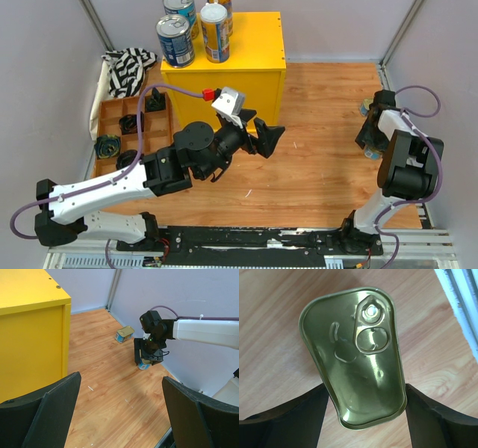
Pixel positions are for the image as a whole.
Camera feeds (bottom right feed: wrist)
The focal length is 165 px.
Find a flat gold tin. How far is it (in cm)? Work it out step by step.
Location: (352, 354)
Endpoints: (318, 368), (398, 349)
Size in pixels = √((398 - 318)² + (368 - 349)²) = 82 px
True size ≈ 5.2 cm
Depth = focal length · true size / size in pixels = 165 · 5.2 / 82 = 10.5 cm
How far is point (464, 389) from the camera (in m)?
0.210
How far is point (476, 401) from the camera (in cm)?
22.8
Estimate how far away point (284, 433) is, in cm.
7.6
